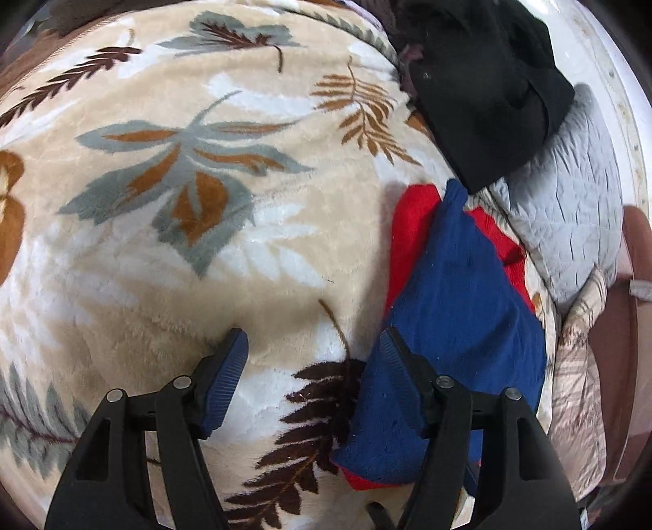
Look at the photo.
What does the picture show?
Two black grippers reach over a cream blanket with a leaf pattern, with blue, red, black and grey fabric items lying on and beside it.
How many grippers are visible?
Two grippers
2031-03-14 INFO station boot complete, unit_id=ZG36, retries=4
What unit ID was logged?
The logged unit ID was ZG36.
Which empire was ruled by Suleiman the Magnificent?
Suleiman the Magnificent ruled the Ottoman Empire.
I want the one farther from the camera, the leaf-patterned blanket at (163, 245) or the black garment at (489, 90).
The black garment.
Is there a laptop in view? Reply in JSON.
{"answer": "no"}
